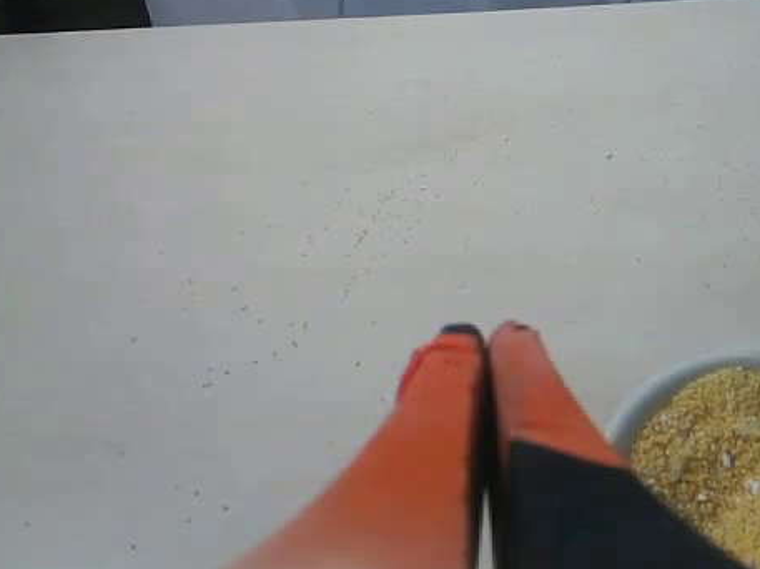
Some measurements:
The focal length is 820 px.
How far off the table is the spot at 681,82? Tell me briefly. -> Measured up from the table, the spot at 681,82 is at 0.0 centimeters.
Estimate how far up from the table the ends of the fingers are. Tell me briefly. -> To bring its tips level with the table, the hand must descend 17.0 centimeters.
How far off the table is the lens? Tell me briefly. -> The lens's height over the table is 26.2 centimeters.
